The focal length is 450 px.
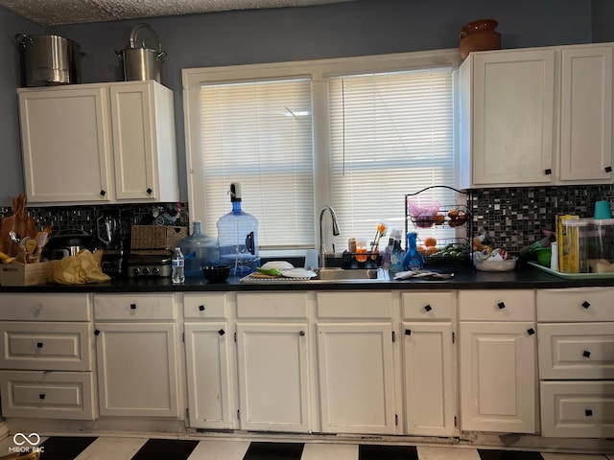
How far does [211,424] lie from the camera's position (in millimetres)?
2418

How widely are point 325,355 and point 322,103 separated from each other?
157 centimetres

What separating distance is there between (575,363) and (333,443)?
1.27m

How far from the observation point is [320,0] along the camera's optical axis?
2.77 metres

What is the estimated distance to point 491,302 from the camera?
2203 mm

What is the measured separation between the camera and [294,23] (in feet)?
9.42

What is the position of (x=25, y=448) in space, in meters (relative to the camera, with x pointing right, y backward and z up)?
(-1.48, -2.36, -1.15)

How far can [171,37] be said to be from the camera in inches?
117

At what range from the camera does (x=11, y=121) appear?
282 cm

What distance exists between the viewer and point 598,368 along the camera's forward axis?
2158 millimetres

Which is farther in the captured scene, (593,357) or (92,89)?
(92,89)

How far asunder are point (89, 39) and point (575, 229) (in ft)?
10.5

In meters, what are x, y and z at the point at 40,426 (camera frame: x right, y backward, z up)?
(-1.53, -2.57, -1.13)

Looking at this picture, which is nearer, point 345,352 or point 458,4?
point 345,352

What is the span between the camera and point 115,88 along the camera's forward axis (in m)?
2.72

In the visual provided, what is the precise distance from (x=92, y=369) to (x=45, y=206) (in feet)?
3.74

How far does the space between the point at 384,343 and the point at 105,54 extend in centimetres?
260

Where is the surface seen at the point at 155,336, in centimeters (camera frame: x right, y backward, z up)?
(-82, -243, -58)

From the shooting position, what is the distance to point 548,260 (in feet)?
8.20

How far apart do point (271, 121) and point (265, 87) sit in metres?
0.22
